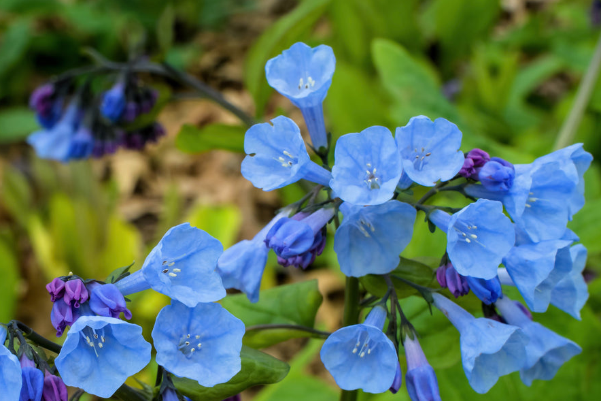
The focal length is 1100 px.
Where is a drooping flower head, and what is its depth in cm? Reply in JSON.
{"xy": [102, 354], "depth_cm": 20.5}
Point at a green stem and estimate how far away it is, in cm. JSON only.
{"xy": [589, 79], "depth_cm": 37.3}
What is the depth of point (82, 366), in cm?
20.1
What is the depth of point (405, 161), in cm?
21.5
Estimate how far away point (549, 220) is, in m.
0.221
